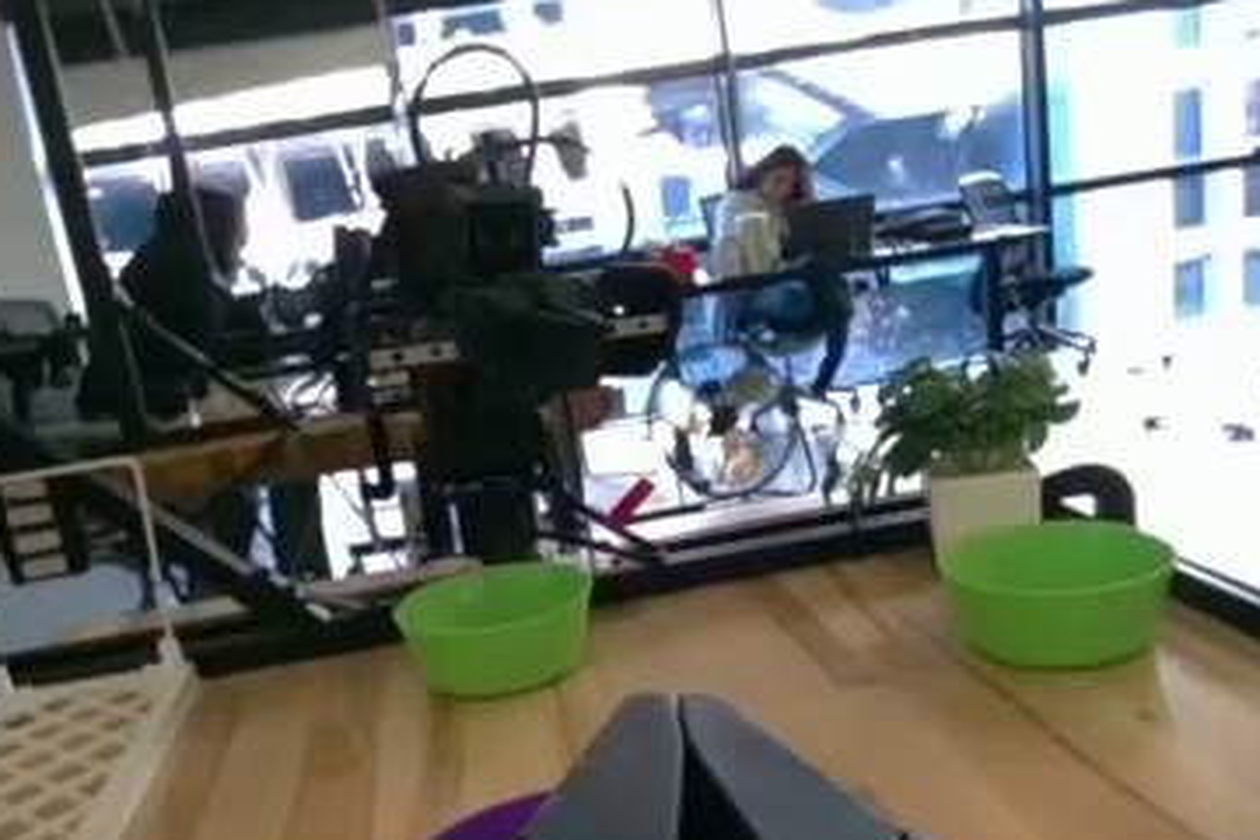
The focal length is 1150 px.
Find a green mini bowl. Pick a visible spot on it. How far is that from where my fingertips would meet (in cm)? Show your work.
Where the fingertips would meet: at (697, 756), depth ≈ 10.9 cm
Green mini bowl: at (1079, 561), depth ≈ 63.8 cm
Ahead = object depth - fingertip depth = 63.8 - 10.9 = 52.9 cm
Right of the fingertips ≈ 26.6 cm
Down from the fingertips ≈ -1.9 cm
Distance = sqrt(ahead^2 + right^2 + down^2) = sqrt(52.9^2 + 26.6^2 + (-1.9)^2) = 59.2 cm
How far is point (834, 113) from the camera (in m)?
4.420
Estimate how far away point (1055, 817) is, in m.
0.446
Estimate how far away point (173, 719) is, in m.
0.679
